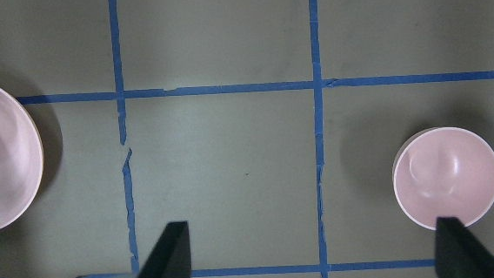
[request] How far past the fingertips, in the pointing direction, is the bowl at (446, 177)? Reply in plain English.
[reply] Only counting the approach direction, the bowl at (446, 177) is forward of the fingertip plane by 13.0 in.
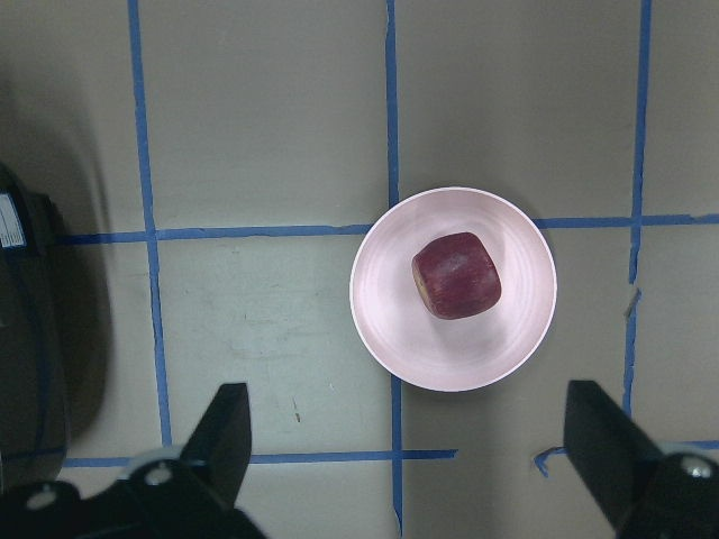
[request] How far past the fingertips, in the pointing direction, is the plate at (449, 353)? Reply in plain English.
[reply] Only counting the approach direction, the plate at (449, 353) is forward of the fingertip plane by 13.8 in.
